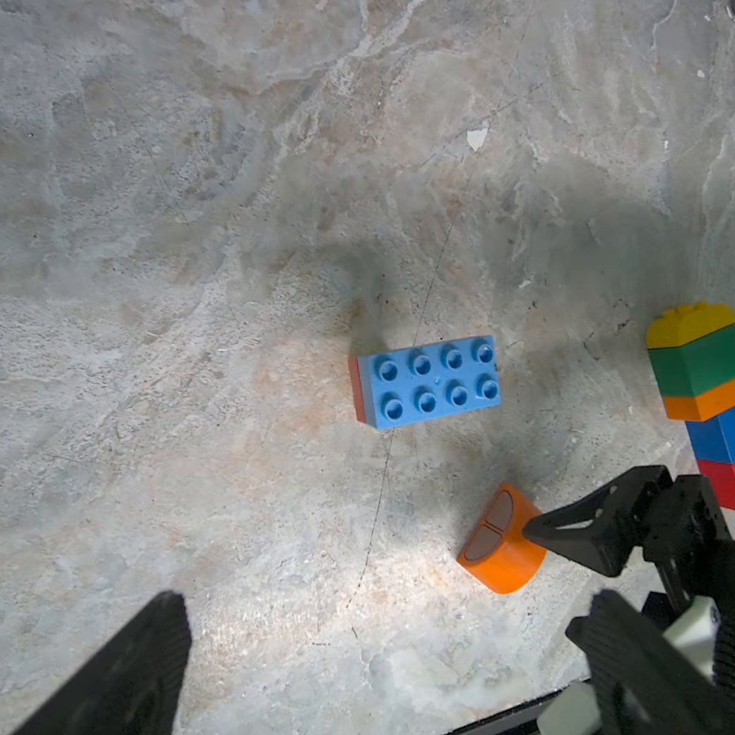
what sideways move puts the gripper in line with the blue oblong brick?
About 1.8 centimeters to the right.
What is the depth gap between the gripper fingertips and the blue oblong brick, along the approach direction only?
12.3 centimeters in the pointing direction.
